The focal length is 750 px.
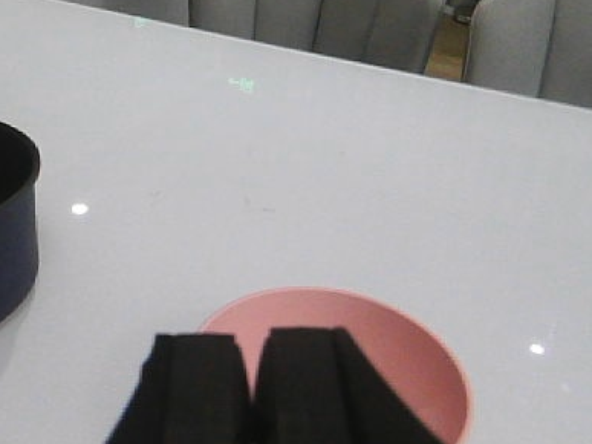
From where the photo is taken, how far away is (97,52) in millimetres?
884

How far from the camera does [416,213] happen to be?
2.044ft

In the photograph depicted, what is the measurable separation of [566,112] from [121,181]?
1.637ft

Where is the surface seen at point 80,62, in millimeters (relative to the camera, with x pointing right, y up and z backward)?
(-251, 186, -854)

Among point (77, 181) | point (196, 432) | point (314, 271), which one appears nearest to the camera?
point (196, 432)

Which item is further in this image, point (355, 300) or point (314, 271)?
point (314, 271)

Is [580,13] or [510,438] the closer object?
[510,438]

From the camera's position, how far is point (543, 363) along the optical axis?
48.0 cm

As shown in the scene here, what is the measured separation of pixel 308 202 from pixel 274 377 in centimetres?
52.0

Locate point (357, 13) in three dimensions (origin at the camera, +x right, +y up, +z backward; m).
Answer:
(0.111, 0.381, -1.373)

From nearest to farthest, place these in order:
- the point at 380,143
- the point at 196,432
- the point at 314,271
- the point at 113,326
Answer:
the point at 196,432, the point at 113,326, the point at 314,271, the point at 380,143

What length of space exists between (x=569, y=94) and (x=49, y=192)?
95.1cm

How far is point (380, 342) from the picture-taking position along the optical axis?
417 mm

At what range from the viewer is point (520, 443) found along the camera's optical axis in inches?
16.57

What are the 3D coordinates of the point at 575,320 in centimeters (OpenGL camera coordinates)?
(18.3, -6.4, -52.1)

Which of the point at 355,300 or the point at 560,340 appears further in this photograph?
the point at 560,340

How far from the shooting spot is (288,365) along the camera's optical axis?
10.4cm

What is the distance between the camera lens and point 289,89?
0.835 metres

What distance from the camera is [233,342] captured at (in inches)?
4.23

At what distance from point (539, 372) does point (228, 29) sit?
1.079 m

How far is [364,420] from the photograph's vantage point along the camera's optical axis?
90 mm

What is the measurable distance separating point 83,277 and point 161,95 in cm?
33.5

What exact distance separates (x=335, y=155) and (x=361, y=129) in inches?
2.80
